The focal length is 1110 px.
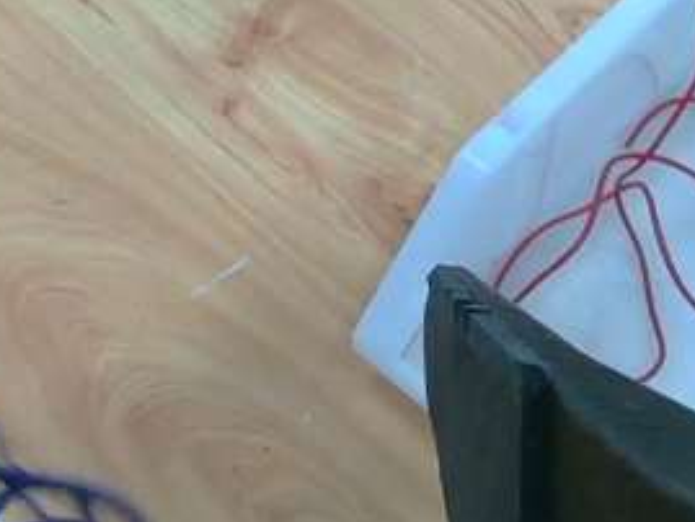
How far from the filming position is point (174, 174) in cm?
37.3

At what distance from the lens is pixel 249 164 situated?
37.5cm

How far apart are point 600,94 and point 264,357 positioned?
4.93 inches

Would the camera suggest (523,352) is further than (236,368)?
No

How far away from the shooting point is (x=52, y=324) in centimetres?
34.7

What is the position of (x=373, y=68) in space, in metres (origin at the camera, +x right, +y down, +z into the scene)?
(0.009, -0.069, 0.394)

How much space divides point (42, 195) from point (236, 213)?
0.067m

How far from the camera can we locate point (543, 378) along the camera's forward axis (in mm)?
106

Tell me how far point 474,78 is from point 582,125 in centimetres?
8.6

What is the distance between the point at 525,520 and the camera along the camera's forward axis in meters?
0.104

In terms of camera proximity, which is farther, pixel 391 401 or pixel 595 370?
pixel 391 401

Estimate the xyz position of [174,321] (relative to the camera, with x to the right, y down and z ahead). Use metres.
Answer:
(-0.055, 0.019, 0.348)

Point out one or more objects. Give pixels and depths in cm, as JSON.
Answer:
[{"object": "white bin", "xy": [536, 146], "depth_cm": 29.5}]

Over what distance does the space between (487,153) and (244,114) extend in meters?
0.124

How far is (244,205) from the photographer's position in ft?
1.207

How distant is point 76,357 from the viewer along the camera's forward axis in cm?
34.2

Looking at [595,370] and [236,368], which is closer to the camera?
[595,370]

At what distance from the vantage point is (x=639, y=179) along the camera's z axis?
364 millimetres
